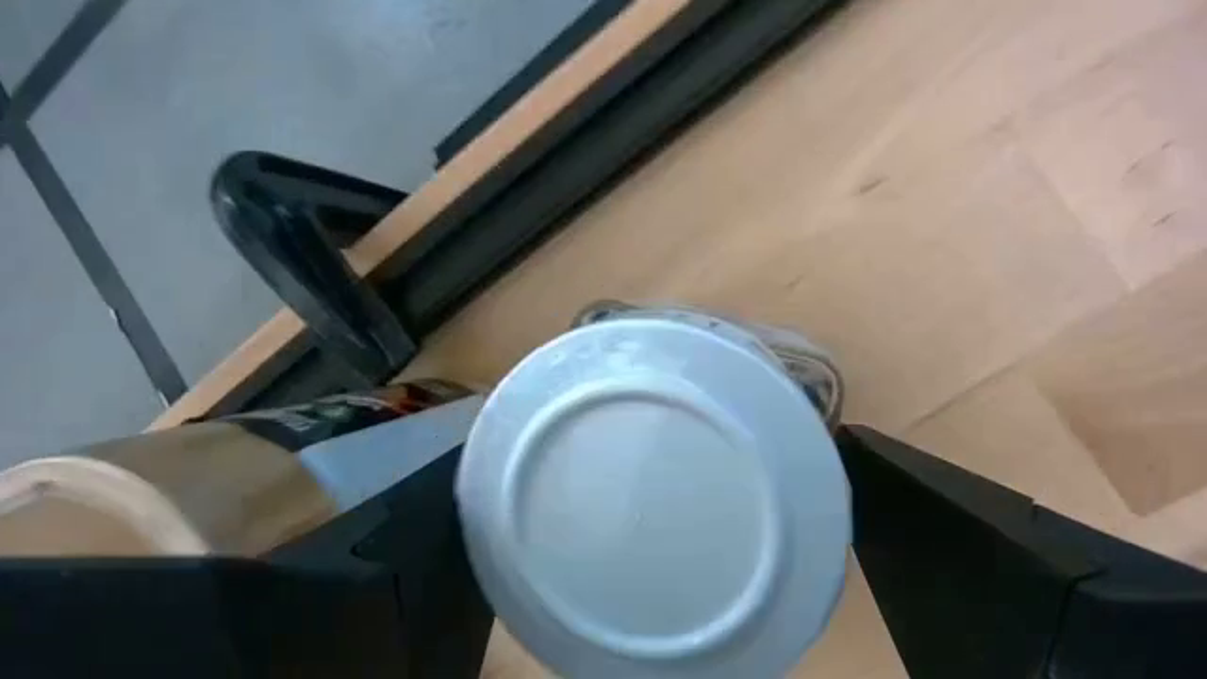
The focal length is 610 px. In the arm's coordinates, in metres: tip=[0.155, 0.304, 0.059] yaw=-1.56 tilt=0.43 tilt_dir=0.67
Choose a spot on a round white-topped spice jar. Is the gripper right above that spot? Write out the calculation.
Round white-topped spice jar: pixel (649, 500)
Where the gripper would land: (665, 452)
Gap right in the picture ≈ 0.005 m (measured in the arm's xy plane; from this camera angle, the point appears left of the landing spot)
Gap up in the picture ≈ 0.001 m
Picture right, in the arm's axes = (cos(yaw), sin(yaw)) = (cos(-1.56), sin(-1.56)) = (0.011, -1.000)
Picture up, in the arm's axes = (-sin(yaw), cos(yaw)) = (1.000, 0.011)
Move = gap right × picture right + gap up × picture up = 0.005 × (0.011, -1.000) + 0.001 × (1.000, 0.011) = (0.001, -0.005) m
New position = tip + move = (0.155, 0.304) + (0.001, -0.005) = (0.156, 0.299) m
Length of the move = √(0.001² + (-0.005)²) = 0.005 m
Lined up (within 0.02 m)? 0.005 < 0.02, so yes
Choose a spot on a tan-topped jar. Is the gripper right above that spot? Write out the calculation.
Tan-topped jar: pixel (104, 508)
Where the gripper would land: (665, 452)
Gap right in the picture ≈ -0.066 m
Gap up in the picture ≈ -0.001 m
Picture right, in the arm's axes = (cos(yaw), sin(yaw)) = (cos(-1.56), sin(-1.56)) = (0.011, -1.000)
Picture up, in the arm's axes = (-sin(yaw), cos(yaw)) = (1.000, 0.011)
Move = gap right × picture right + gap up × picture up = -0.066 × (0.011, -1.000) + (-0.001) × (1.000, 0.011) = (-0.002, 0.066) m
New position = tip + move = (0.155, 0.304) + (-0.002, 0.066) = (0.153, 0.370) m
Length of the move = √((-0.002)² + 0.066²) = 0.066 m
Lined up (within 0.02 m)? 0.066 ≥ 0.02, so no
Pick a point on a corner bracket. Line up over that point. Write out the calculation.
Corner bracket: pixel (310, 264)
Where the gripper would land: (665, 452)
Gap right in the picture ≈ -0.104 m
Gap up in the picture ≈ 0.041 m
Picture right, in the arm's axes = (cos(yaw), sin(yaw)) = (cos(-1.56), sin(-1.56)) = (0.011, -1.000)
Picture up, in the arm's axes = (-sin(yaw), cos(yaw)) = (1.000, 0.011)
Move = gap right × picture right + gap up × picture up = -0.104 × (0.011, -1.000) + 0.041 × (1.000, 0.011) = (0.040, 0.104) m
New position = tip + move = (0.155, 0.304) + (0.040, 0.104) = (0.195, 0.408) m
Length of the move = √(0.040² + 0.104²) = 0.111 m
Lined up already (within 0.02 m)? 0.111 ≥ 0.02, so no
